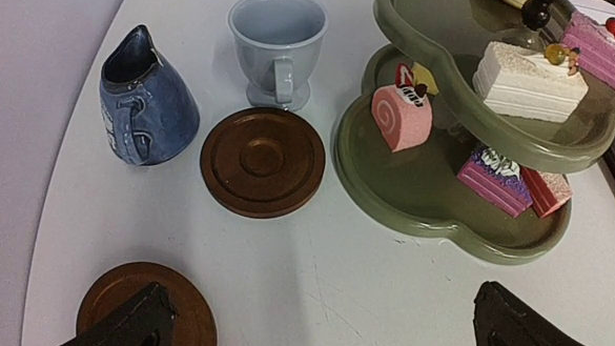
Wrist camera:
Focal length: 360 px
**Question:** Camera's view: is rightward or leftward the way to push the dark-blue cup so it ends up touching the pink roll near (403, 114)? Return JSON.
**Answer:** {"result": "rightward"}

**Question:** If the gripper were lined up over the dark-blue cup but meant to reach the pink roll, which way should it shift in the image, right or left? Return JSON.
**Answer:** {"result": "right"}

